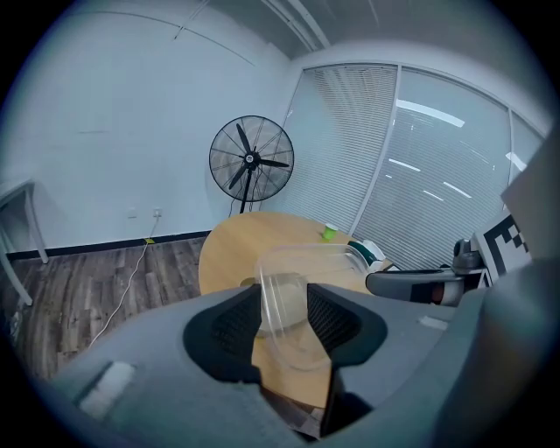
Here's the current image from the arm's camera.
The distance between the lens and pixel column 395, row 275 is 0.107 metres.
From the lens, pixel column 235, row 232 is about 0.484 metres away.
From the lens, pixel column 271, row 226 is about 0.645 metres away.
Comparing pixel column 398, row 252 and pixel column 253, row 133, the smaller distance from the camera belongs to pixel column 398, row 252.
